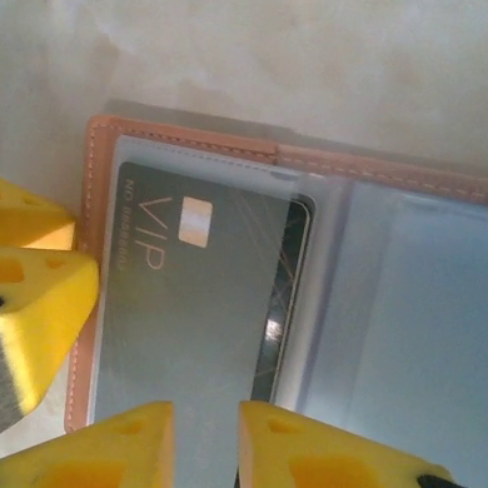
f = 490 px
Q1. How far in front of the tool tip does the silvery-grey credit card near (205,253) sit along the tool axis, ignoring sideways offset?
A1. Roughly 3.9 centimeters ahead of the tips.

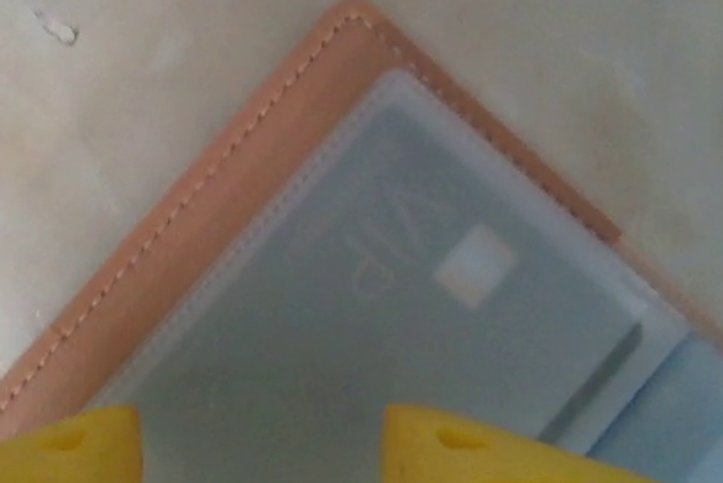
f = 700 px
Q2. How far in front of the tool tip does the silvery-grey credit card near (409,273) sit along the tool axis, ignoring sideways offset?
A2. Roughly 2.5 centimeters ahead of the tips.

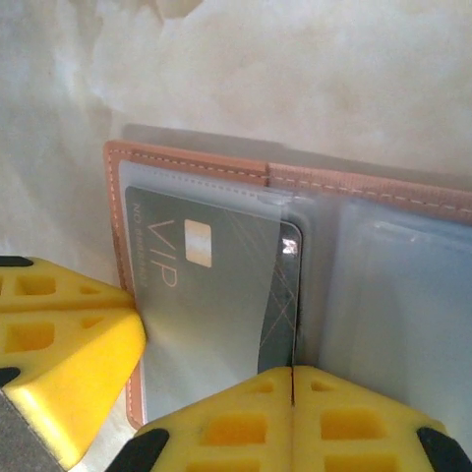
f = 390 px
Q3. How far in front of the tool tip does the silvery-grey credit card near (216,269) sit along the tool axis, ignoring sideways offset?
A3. Roughly 2.1 centimeters ahead of the tips.

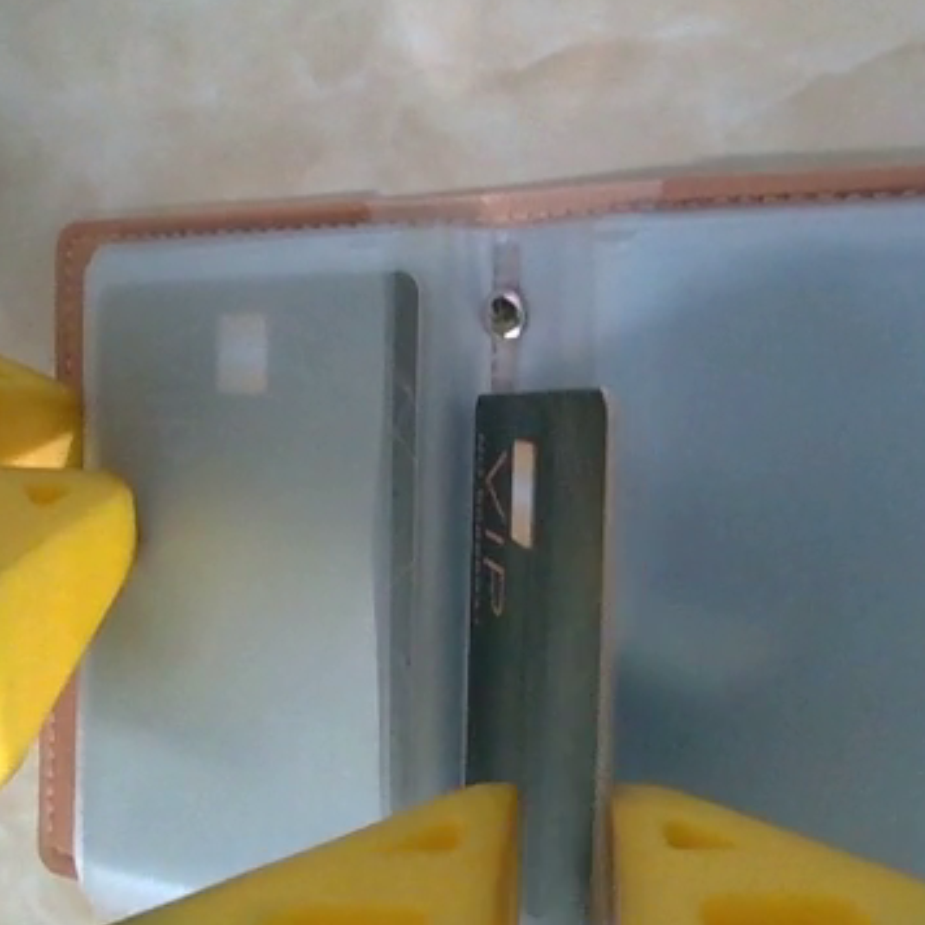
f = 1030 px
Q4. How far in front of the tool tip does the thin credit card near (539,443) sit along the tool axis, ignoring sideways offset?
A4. Roughly 2.5 centimeters ahead of the tips.

